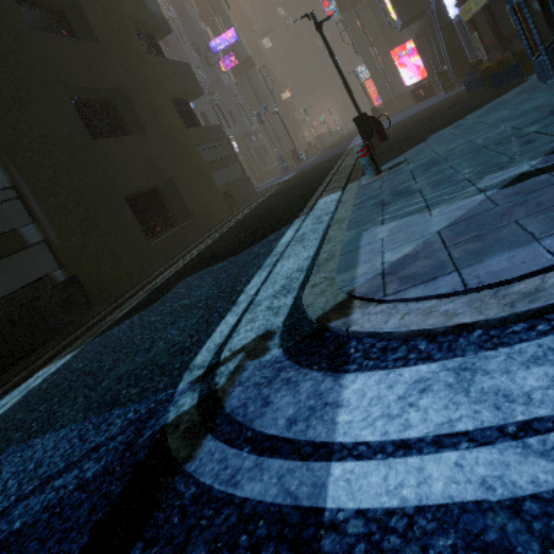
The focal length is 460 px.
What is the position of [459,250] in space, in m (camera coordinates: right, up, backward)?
(1.08, 0.17, -2.81)

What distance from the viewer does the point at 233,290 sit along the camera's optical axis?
16.4 feet

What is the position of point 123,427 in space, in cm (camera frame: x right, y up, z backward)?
(-96, -92, -295)

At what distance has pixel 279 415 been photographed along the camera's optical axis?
7.16ft

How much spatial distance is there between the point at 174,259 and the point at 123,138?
4.19m

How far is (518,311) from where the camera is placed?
1.98m

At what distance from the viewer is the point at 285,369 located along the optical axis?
104 inches

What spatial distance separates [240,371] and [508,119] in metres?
5.52

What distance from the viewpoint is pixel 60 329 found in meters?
8.19

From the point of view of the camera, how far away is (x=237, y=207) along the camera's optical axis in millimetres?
17463

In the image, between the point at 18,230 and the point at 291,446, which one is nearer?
the point at 291,446

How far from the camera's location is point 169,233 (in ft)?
42.3

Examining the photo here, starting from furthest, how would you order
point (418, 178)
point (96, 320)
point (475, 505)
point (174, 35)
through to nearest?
point (174, 35) → point (96, 320) → point (418, 178) → point (475, 505)

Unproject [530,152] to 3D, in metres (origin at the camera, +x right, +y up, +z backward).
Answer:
(2.24, 1.12, -4.11)

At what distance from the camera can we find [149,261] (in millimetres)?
11531

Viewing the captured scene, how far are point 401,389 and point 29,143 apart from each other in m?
9.68

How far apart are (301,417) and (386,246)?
1.88m

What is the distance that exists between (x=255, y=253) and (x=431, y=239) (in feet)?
11.4

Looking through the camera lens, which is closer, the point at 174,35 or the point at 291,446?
the point at 291,446

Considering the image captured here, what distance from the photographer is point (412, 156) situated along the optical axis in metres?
7.36

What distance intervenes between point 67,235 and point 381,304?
821 centimetres

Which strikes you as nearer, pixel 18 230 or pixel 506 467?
pixel 506 467

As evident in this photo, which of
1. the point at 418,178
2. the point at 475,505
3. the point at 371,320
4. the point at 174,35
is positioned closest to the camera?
the point at 475,505
